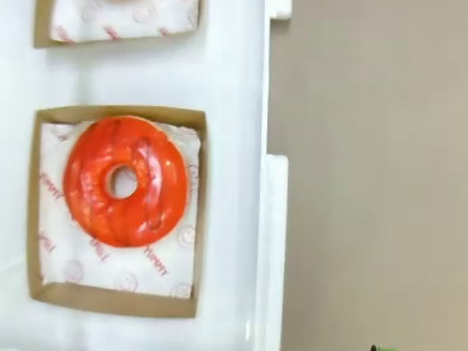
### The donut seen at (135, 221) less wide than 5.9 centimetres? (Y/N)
N

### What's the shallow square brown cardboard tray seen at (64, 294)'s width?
13.4 centimetres

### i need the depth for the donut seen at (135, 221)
30.7 centimetres

